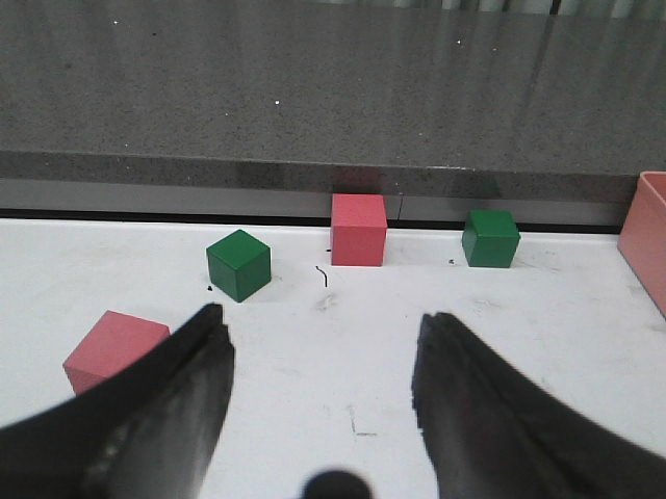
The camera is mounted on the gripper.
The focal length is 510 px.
[INFO] the green cube at x=239, y=259 real width (cm): 7.0
